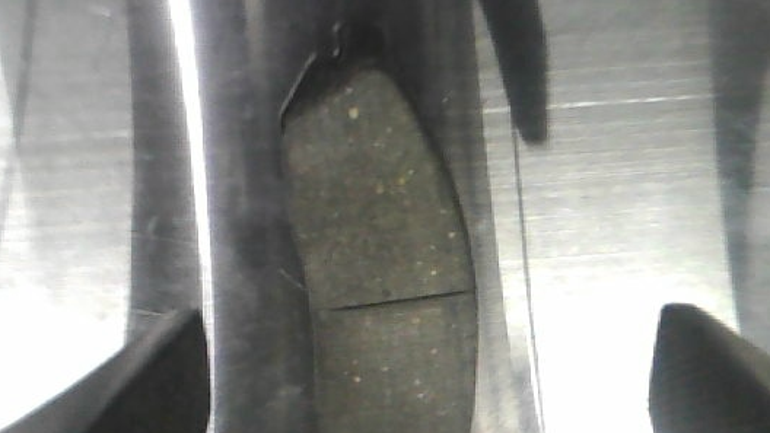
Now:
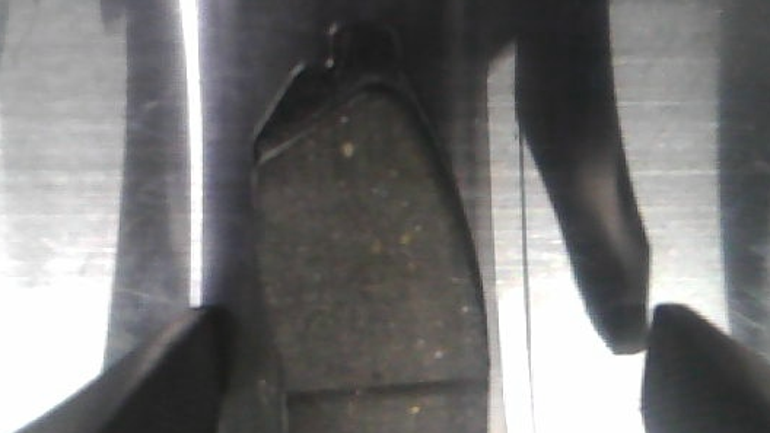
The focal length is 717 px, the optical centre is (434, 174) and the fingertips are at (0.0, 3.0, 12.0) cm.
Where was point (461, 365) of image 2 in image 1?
[452, 280]
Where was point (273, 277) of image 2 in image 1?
[301, 217]
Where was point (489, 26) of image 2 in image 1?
[461, 16]
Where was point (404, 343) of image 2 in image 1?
[406, 265]
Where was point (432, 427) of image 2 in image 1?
[432, 334]
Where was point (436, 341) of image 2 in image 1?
[430, 262]
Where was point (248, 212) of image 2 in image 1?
[275, 172]
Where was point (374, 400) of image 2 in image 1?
[385, 313]
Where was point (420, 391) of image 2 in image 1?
[421, 304]
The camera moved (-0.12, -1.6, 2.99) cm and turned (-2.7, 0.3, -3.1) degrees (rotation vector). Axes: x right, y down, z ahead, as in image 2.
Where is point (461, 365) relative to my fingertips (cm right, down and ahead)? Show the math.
In image 1: (452, 280)
Lens distortion: small
Without the rotation = (452, 280) rotated by (2.7, -0.3, 3.1) degrees = (443, 246)
Disparity in y = 246 - 365 = -119 px
Pixels from centre = 246 - 174 = 72 px
Depth = (focal length * move down - pixels from centre * move ahead) / disparity = (717 * (-1.6) - 72 * 2.99) / (-119) = (-1147.2 - 215.28) / (-119) = -1362.48 / (-119) = 11.4 cm
Right of the camera = (x - centre x) * depth / focal length = (461 - 434) * 11.4 / 717 = 0.4 cm
Down from the camera = (y - centre y) * depth / focal length = (365 - 174) * 11.4 / 717 = 3.0 cm
From the fingertips = (right, down, depth) - fingertips = (0.4, 3.0, 11.4) - (0.0, 3.0, 12.0) = (0.4, 0.0, -0.6) cm
Between the fingers? yes
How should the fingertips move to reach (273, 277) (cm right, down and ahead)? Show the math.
In image 1: (301, 217)
Lens distortion: small
Without the rotation = (301, 217) rotated by (2.7, -0.3, 3.1) degrees = (296, 176)
Disparity in y = 176 - 277 = -101 px
Pixels from centre = 176 - 174 = 2 px
Depth = (focal length * move down - pixels from centre * move ahead) / disparity = (717 * (-1.6) - 2 * 2.99) / (-101) = (-1147.2 - 5.98) / (-101) = -1153.18 / (-101) = 11.4 cm
Right of the camera = (x - centre x) * depth / focal length = (273 - 434) * 11.4 / 717 = -2.6 cm
Down from the camera = (y - centre y) * depth / focal length = (277 - 174) * 11.4 / 717 = 1.6 cm
From the fingertips = (right, down, depth) - fingertips = (-2.6, 1.6, 11.4) - (0.0, 3.0, 12.0) = (-2.6, -1.4, -0.6) cm
Between the fingers? maybe
